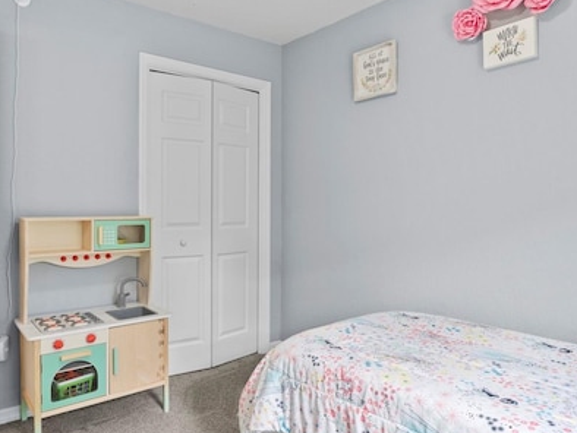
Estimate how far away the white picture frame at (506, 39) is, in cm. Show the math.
Edge pixels: (482, 50), (538, 36)
Real span ≈ 28.6 cm
Span in the image = √((538 − 482)² + (50 − 36)²) = 58 px
Focal length ≈ 450 px
Depth = focal length × real span ÷ span in the image = 450 × 28.6 ÷ 58 = 221.9 cm
